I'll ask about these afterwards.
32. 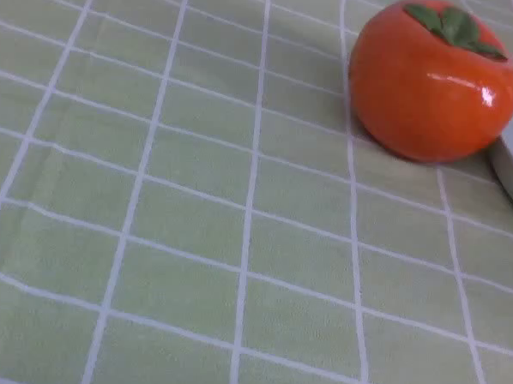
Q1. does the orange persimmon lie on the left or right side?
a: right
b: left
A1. a

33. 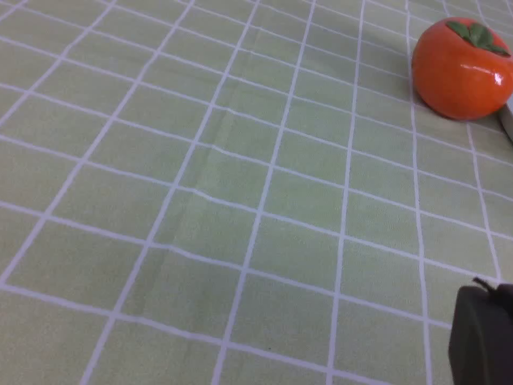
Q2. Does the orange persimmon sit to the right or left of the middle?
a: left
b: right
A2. b

